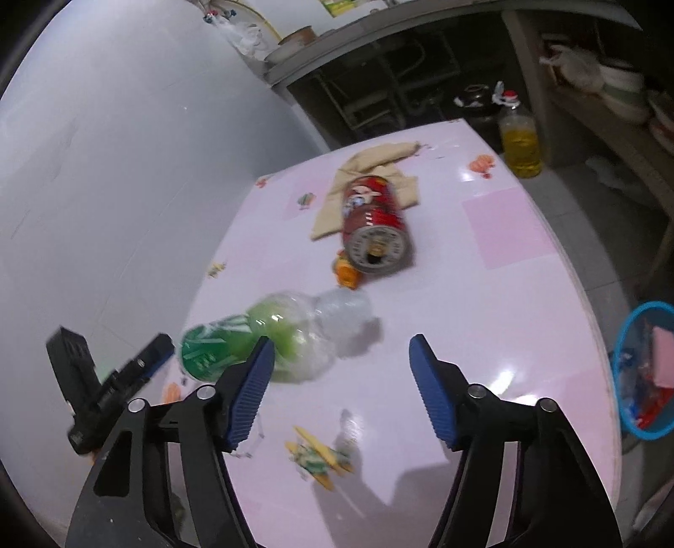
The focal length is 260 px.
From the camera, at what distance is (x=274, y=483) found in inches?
6.58

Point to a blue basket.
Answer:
(644, 371)

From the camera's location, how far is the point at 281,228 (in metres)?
0.424

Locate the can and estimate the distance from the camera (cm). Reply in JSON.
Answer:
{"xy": [374, 223], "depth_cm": 21.4}

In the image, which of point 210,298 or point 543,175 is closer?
point 210,298

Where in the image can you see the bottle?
[252, 337]

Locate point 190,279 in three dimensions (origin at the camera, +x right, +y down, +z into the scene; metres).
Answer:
(-0.338, 0.004, 0.499)

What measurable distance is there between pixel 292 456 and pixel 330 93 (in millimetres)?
1633

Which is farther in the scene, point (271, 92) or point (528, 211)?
point (271, 92)

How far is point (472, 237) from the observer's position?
0.716ft

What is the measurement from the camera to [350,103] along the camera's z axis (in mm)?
1320

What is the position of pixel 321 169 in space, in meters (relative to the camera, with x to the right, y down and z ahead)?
(-0.047, -0.221, 0.497)

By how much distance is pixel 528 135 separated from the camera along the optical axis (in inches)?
26.14

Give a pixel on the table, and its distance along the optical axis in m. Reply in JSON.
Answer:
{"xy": [505, 295], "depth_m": 0.171}

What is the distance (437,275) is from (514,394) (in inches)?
4.72

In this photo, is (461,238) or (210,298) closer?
(461,238)

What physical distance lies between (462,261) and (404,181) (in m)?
0.156

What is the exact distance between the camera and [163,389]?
0.350 m

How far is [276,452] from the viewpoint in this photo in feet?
0.614

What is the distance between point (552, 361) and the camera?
0.124m

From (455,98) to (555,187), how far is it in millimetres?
577
